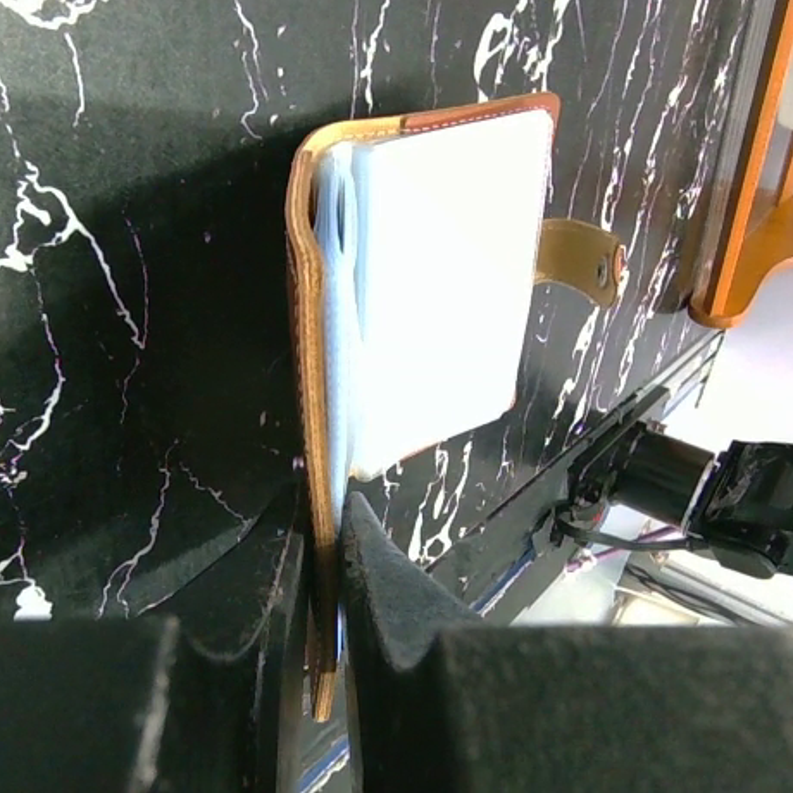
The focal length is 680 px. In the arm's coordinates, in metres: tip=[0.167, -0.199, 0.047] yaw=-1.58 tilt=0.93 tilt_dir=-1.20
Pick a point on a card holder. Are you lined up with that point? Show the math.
Card holder: pixel (416, 211)
Where the gripper would land if lowered straight down: (218, 445)
Error right in the image ~ 0.047 m
Error up in the image ~ 0.051 m
Image right, in the arm's axes = (cos(yaw), sin(yaw)) = (cos(-1.58), sin(-1.58)) = (-0.009, -1.000)
Image up, in the arm's axes = (-sin(yaw), cos(yaw)) = (1.000, -0.009)
Move = error right * image right + error up * image up = 0.047 * (-0.009, -1.000) + 0.051 * (1.000, -0.009) = (0.051, -0.047) m
New position = tip + move = (0.167, -0.199) + (0.051, -0.047) = (0.218, -0.246) m
Length of the move = sqrt(0.051**2 + (-0.047)**2) = 0.069 m
Lined up (within 0.02 m)? 0.069 >= 0.02, so no
